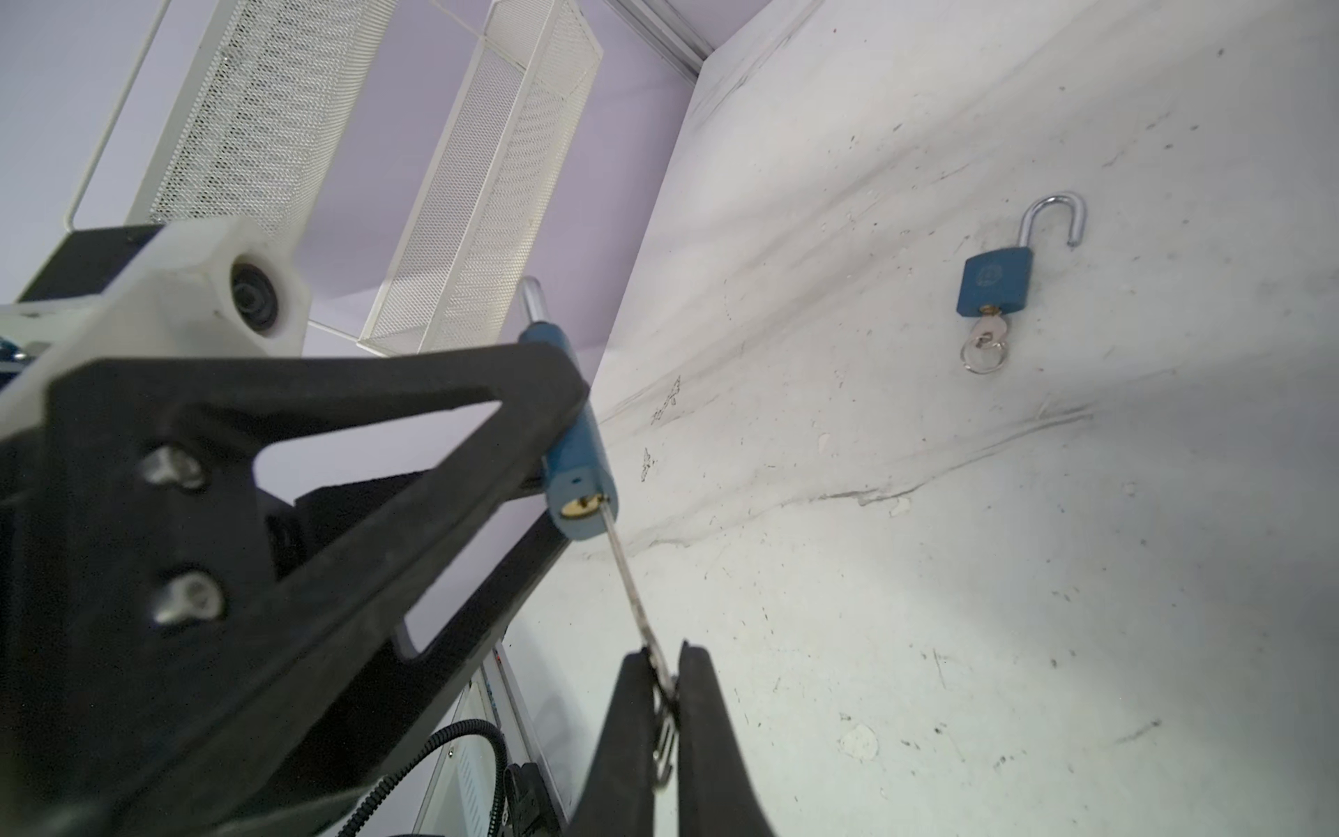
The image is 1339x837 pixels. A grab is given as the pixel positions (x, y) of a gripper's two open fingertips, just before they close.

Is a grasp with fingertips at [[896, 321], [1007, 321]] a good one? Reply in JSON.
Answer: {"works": false, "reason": "finger_hits_object"}

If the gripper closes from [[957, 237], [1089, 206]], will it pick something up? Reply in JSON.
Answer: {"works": false, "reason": "misses"}

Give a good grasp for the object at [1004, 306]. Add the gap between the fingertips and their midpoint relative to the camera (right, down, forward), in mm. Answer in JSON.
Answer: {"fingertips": [[925, 308], [1084, 285]], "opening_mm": 61, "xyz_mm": [146, -44, 206]}

